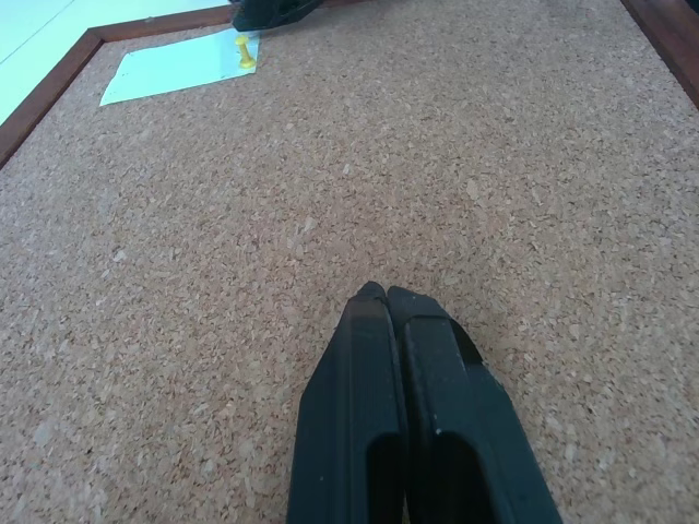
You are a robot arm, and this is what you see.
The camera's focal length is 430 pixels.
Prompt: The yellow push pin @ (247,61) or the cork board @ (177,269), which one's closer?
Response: the cork board

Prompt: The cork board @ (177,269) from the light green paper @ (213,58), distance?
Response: 13.0 cm

